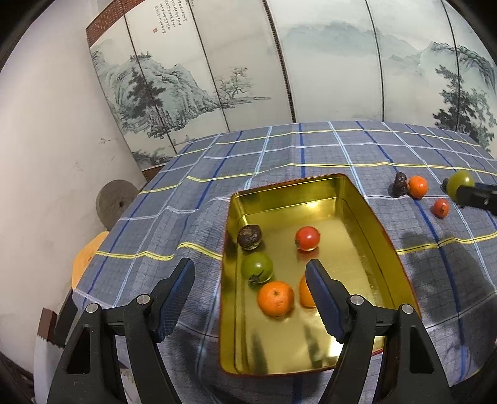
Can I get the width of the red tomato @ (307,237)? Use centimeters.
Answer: Something like 3.1 cm.
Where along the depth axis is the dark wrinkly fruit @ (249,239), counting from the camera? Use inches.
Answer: The dark wrinkly fruit @ (249,239) sits about 9.6 in away.
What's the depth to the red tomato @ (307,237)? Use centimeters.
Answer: Estimated at 21.9 cm.
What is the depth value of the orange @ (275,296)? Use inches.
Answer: About 6.7 in.
